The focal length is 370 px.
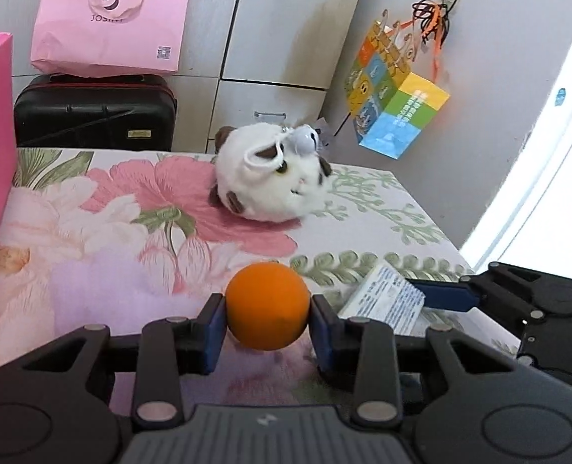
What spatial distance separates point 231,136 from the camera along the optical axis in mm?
262

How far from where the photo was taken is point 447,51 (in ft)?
2.158

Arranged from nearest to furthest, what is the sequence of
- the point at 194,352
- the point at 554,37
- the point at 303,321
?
the point at 194,352 → the point at 303,321 → the point at 554,37

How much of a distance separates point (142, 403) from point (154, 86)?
2.600 feet

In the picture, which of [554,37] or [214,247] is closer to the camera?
[214,247]

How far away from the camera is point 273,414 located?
5.9cm

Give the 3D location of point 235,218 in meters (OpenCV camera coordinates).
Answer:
(-0.037, -0.010, 0.276)

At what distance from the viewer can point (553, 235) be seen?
734 millimetres

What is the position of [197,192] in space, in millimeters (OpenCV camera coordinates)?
(-69, -31, 285)

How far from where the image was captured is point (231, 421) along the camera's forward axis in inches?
2.20

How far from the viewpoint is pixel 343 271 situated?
0.267 m

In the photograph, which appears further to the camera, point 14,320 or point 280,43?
point 280,43

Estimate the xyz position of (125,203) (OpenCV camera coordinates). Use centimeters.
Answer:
(-11.4, -2.0, 25.1)

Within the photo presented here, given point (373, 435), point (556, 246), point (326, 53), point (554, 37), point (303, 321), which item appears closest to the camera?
point (373, 435)

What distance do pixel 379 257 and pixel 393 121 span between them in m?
0.491

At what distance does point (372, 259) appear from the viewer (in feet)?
0.943

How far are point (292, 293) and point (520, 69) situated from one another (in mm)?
620

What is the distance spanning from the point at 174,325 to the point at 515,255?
2.740 ft

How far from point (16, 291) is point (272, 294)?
0.146 metres

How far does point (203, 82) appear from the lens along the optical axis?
89.9cm

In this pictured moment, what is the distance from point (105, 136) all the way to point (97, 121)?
1.42 inches

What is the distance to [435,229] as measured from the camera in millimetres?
358
